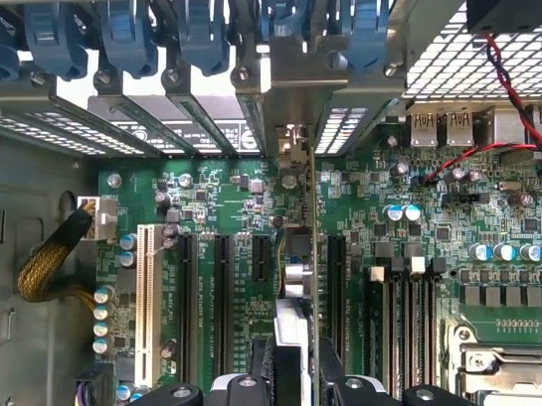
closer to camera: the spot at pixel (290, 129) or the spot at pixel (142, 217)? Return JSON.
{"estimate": "spot at pixel (290, 129)"}
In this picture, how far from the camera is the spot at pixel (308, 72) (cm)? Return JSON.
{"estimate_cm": 10.7}
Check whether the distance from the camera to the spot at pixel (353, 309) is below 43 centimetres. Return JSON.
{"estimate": true}
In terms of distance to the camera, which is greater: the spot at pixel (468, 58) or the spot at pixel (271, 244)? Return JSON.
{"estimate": "spot at pixel (271, 244)"}
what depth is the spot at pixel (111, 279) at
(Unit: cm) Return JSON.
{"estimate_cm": 22.0}
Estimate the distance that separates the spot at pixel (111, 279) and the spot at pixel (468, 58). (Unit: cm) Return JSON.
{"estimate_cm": 20.3}
